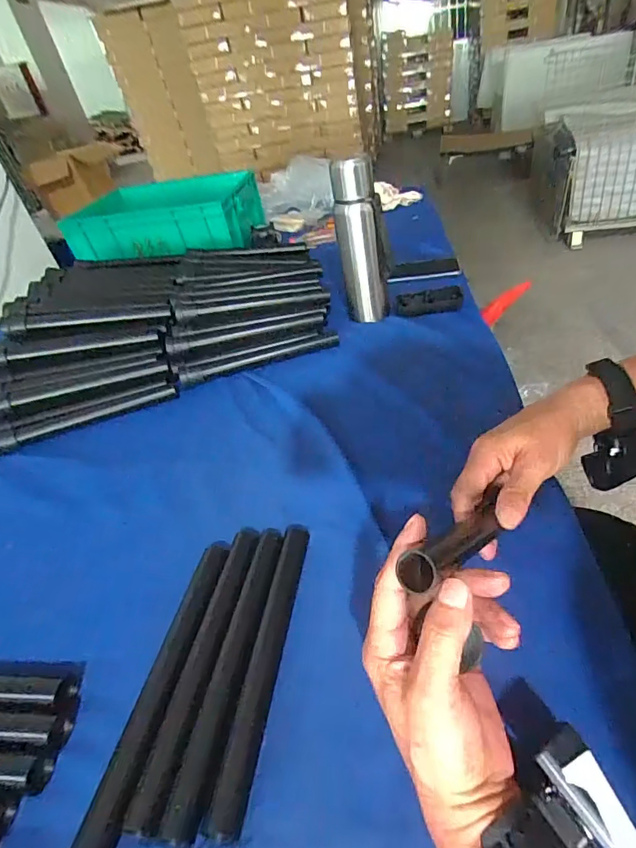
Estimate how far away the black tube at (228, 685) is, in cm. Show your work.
Edge pixels: (274, 530), (174, 842)
Physical size ≈ 25.5 cm
Size in the image = √((274 - 174)² + (842 - 530)²) = 328 px
Focal length ≈ 460 px
Distance from the camera = focal length × physical size / size in the image = 460 × 25.5 / 328 = 35.8 cm
